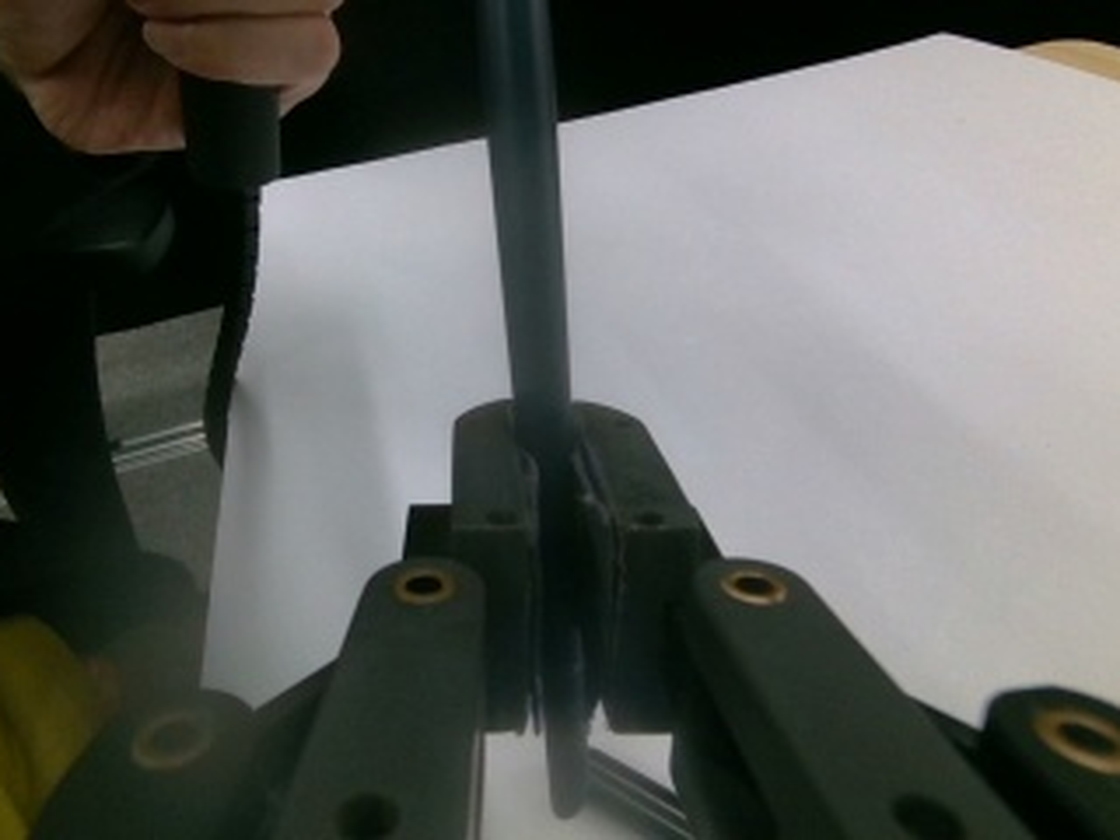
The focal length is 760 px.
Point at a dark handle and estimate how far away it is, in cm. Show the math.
Position in the image: (232, 113)
Endpoints: (231, 85), (231, 187)
Apparent span = 187 - 85 = 102 px
True span: about 2.4 cm
Distance = focal length * true span / apparent span = 760 * 2.4 / 102 = 17.9 cm
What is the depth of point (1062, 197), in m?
0.342
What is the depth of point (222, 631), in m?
0.232
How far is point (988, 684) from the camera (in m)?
0.183
